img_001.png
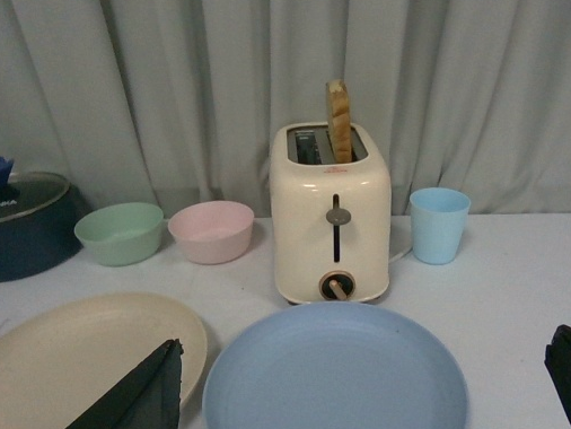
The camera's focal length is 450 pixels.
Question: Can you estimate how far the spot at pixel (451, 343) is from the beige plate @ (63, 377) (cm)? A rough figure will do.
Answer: 39

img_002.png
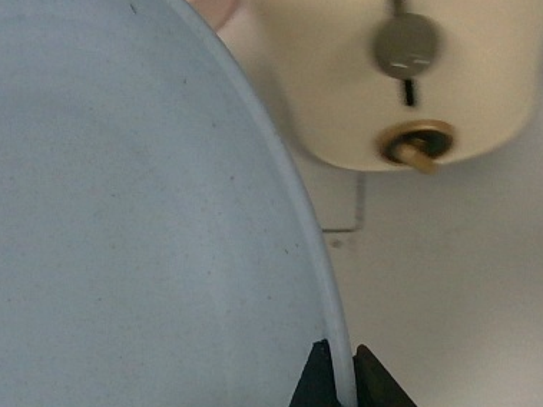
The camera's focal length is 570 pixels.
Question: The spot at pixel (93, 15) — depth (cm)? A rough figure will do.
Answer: 14

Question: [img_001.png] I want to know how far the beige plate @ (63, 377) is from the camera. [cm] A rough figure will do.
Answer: 44

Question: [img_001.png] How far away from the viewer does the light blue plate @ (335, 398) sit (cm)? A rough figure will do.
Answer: 39

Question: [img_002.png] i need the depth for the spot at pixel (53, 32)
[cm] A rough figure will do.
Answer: 15

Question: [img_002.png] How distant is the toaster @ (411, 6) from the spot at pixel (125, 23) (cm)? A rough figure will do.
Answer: 11

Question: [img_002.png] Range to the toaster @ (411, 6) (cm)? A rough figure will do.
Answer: 20

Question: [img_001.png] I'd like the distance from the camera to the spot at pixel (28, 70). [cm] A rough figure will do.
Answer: 63

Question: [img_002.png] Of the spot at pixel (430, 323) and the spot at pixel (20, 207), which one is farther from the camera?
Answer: spot at pixel (430, 323)

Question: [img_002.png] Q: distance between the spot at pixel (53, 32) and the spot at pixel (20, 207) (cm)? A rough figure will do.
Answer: 5

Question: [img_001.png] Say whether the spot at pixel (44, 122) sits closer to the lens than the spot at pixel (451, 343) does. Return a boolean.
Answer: false

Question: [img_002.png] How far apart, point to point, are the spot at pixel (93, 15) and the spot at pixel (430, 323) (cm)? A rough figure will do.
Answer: 21

